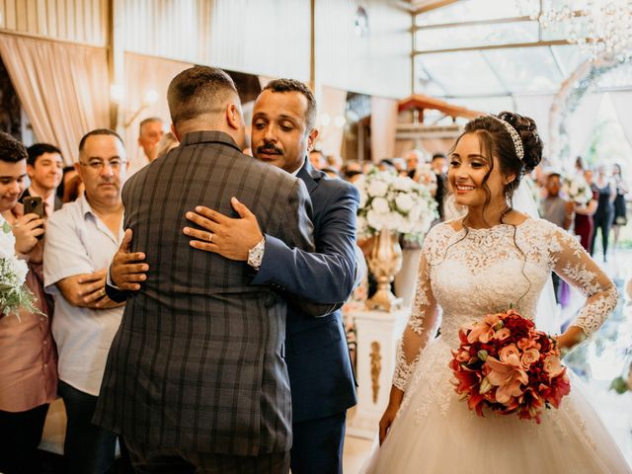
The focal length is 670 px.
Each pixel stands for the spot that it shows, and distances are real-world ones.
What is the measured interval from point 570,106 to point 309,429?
49.5 ft

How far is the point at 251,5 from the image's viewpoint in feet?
38.0

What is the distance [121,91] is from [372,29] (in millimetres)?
7919

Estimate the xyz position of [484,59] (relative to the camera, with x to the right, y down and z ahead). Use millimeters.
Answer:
(4066, -4281, 16156)

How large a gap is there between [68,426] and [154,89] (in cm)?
770

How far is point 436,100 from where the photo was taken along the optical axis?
629 inches

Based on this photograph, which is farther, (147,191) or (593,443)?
(593,443)

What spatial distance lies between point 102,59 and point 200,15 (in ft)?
7.24

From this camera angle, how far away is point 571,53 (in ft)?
50.3

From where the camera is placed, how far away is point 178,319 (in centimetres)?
162

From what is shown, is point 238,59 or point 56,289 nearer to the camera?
point 56,289

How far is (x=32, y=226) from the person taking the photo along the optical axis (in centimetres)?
257

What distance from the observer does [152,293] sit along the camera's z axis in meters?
1.66

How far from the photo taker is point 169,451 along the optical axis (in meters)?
1.67

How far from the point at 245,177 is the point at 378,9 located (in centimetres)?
1481

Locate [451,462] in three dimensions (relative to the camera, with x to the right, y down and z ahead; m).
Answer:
(0.42, 0.70, 2.09)

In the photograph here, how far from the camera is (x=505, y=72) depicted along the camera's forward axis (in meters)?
16.1

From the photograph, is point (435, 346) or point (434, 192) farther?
point (434, 192)

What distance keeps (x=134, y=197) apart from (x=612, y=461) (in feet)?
5.53

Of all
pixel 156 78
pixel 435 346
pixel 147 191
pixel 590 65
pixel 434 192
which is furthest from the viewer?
pixel 590 65

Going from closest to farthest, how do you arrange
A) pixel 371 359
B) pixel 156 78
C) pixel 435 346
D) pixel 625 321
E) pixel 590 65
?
pixel 625 321
pixel 435 346
pixel 371 359
pixel 156 78
pixel 590 65

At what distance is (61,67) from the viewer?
27.8 ft

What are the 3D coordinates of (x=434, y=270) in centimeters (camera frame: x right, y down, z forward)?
(42, 12, 239)
